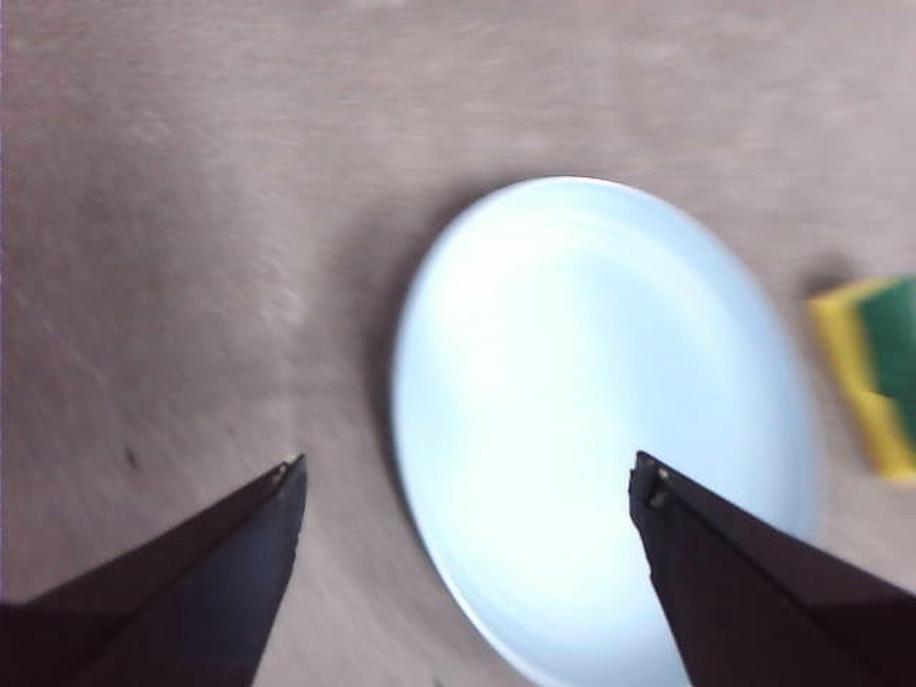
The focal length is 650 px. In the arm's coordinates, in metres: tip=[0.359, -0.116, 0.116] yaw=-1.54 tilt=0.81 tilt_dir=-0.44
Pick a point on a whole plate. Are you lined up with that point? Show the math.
Whole plate: pixel (583, 329)
Spot straight below the gripper: (336, 517)
Gap right in the picture ≈ 0.103 m
Gap up in the picture ≈ 0.082 m
Picture right, in the arm's axes = (cos(yaw), sin(yaw)) = (cos(-1.54), sin(-1.54)) = (0.031, -1.000)
Picture up, in the arm's axes = (-sin(yaw), cos(yaw)) = (1.000, 0.031)
Move = gap right × picture right + gap up × picture up = 0.103 × (0.031, -1.000) + 0.082 × (1.000, 0.031) = (0.085, -0.100) m
Target = tip + move = (0.359, -0.116) + (0.085, -0.100) = (0.444, -0.216) m
Distance to move = √(0.085² + (-0.100)²) = 0.131 m
Lined up (within 0.02 m)? 0.131 ≥ 0.02, so no
